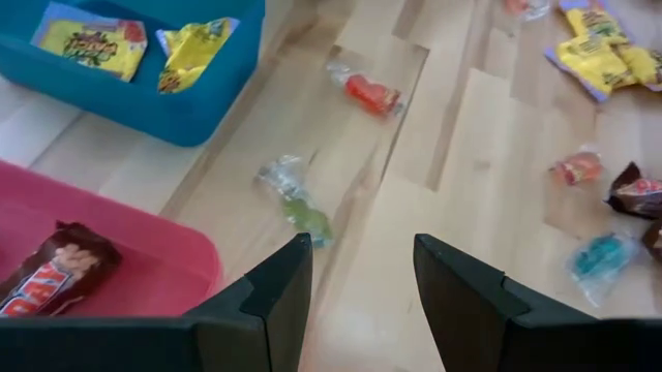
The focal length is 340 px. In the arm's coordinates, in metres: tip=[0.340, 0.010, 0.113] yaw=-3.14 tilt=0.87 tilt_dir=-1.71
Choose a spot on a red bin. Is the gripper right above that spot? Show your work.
Red bin: pixel (166, 262)
Where the gripper would land: (319, 309)
Offset right in the picture ≈ -0.097 m
Offset up in the picture ≈ 0.024 m
Picture right, in the arm's axes = (cos(yaw), sin(yaw)) = (cos(-3.14), sin(-3.14)) = (-1.000, -0.002)
Picture up, in the arm's axes = (-sin(yaw), cos(yaw)) = (0.002, -1.000)
Move = offset right × picture right + offset up × picture up = -0.097 × (-1.000, -0.002) + 0.024 × (0.002, -1.000) = (0.097, -0.024) m
Goal = tip + move = (0.340, 0.010) + (0.097, -0.024) = (0.437, -0.014) m
Length of the move = √(0.097² + (-0.024)²) = 0.100 m
Lined up (within 0.02 m)? 0.100 ≥ 0.02, so no
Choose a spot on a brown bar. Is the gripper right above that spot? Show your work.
Brown bar: pixel (47, 274)
Where the gripper would land: (319, 309)
Offset right in the picture ≈ -0.144 m
Offset up in the picture ≈ 0.008 m
Picture right, in the arm's axes = (cos(yaw), sin(yaw)) = (cos(-3.14), sin(-3.14)) = (-1.000, -0.002)
Picture up, in the arm's axes = (-sin(yaw), cos(yaw)) = (0.002, -1.000)
Move = offset right × picture right + offset up × picture up = -0.144 × (-1.000, -0.002) + 0.008 × (0.002, -1.000) = (0.144, -0.008) m
Goal = tip + move = (0.340, 0.010) + (0.144, -0.008) = (0.484, 0.002) m
Length of the move = √(0.144² + (-0.008)²) = 0.144 m
Lined up (within 0.02 m)? 0.144 ≥ 0.02, so no
